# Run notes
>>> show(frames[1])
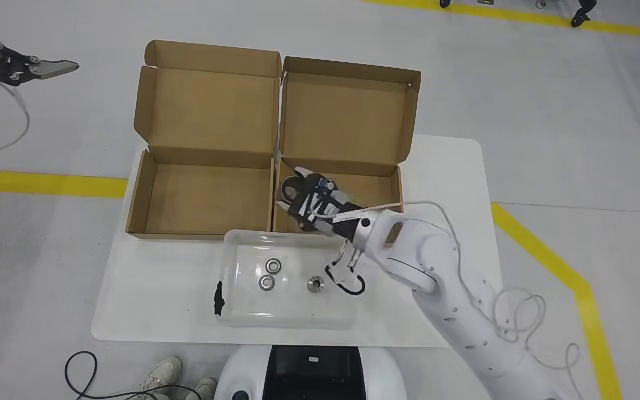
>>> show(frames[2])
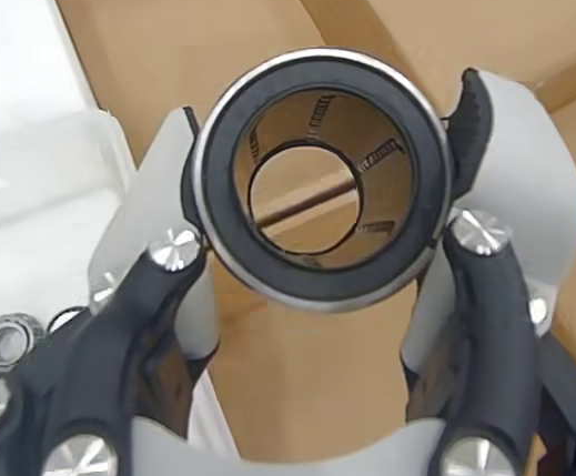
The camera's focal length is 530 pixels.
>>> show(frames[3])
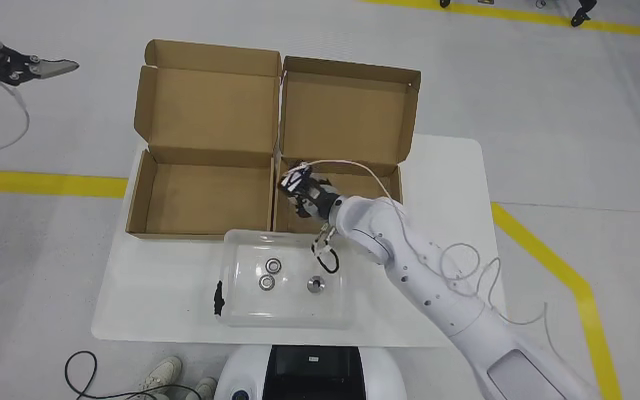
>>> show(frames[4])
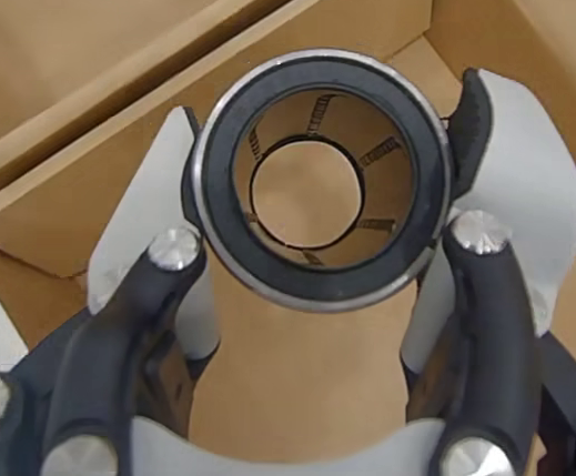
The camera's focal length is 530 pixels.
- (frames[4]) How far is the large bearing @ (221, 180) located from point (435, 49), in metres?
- Roughly 0.181 metres.
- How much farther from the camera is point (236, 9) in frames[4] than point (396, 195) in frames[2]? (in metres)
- 0.067 metres.
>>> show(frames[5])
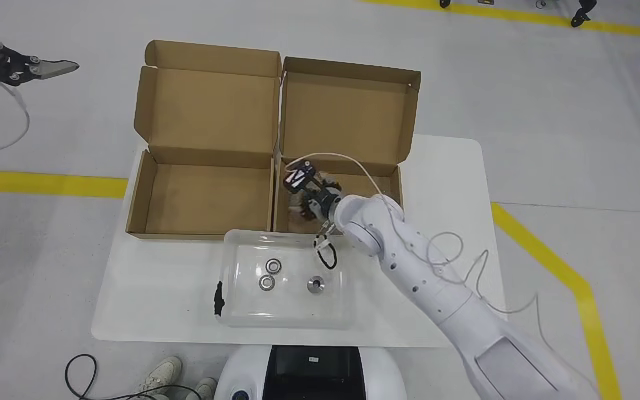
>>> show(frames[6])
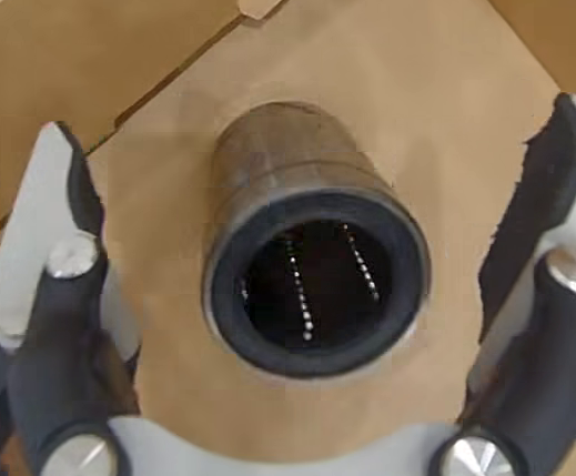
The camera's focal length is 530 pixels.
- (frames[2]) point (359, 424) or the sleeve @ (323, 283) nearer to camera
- The sleeve @ (323, 283).
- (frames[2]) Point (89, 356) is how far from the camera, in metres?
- Roughly 0.079 metres.
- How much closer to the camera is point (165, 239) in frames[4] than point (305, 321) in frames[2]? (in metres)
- 0.290 metres.
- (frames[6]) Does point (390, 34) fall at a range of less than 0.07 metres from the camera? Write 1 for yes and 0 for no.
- 0
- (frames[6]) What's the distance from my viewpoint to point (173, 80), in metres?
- Roughly 0.175 metres.
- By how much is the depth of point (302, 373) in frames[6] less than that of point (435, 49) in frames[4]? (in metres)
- 0.119 metres.
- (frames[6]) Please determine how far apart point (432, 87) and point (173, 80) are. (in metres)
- Roughly 0.089 metres.
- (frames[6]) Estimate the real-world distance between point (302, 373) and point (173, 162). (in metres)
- Roughly 0.092 metres.
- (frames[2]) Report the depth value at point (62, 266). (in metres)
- Roughly 0.375 metres.
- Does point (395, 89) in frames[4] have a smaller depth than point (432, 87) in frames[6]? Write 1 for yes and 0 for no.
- 1
